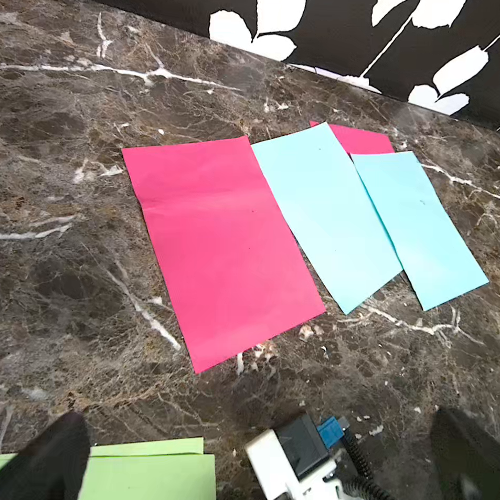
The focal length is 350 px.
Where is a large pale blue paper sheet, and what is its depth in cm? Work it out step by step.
Pixel: (308, 169)
Opposite edges: (291, 134), (369, 295)
Size in the image = √((369 - 291)² + (295 - 134)²) = 179 px
True size ≈ 21.2 cm
Distance = focal length × true size / size in the image = 350 × 21.2 / 179 = 41.5 cm
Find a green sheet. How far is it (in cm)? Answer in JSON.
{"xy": [147, 494], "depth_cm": 23.5}
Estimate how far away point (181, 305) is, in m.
0.302
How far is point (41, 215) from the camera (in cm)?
28.8
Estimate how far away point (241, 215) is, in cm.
37.1
